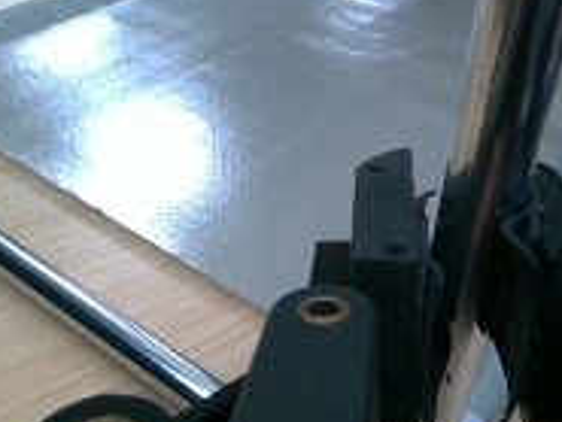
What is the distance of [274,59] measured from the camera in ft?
0.955

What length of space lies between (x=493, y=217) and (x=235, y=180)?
5.81 inches

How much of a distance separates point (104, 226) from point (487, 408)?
12.5cm

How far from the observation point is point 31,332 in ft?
0.592

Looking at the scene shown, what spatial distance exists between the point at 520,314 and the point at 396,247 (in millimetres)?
18

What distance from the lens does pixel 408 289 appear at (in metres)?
0.079

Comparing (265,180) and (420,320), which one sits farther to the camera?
(265,180)

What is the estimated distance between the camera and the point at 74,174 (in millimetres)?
231

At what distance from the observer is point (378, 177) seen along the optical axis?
0.099m

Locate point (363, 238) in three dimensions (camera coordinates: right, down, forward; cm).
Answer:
(1.1, 0.3, 8.3)

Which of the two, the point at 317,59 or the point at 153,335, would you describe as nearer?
the point at 153,335

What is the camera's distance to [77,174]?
231 millimetres

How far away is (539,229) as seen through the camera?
0.264ft

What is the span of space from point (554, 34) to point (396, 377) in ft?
0.150

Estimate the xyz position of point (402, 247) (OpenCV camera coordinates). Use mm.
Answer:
(15, 5, 81)

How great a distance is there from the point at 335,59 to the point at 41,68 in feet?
0.397

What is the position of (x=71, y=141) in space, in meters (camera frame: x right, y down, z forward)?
(-0.072, -0.025, 0.245)

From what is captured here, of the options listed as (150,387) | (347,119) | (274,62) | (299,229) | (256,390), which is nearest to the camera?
(256,390)

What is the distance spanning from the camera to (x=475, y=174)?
8.3 cm

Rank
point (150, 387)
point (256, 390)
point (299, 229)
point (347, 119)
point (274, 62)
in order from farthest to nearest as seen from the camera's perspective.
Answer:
point (274, 62) → point (347, 119) → point (299, 229) → point (150, 387) → point (256, 390)

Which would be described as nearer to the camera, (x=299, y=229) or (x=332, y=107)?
(x=299, y=229)

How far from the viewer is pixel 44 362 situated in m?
0.173

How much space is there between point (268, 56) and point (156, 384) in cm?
17.0
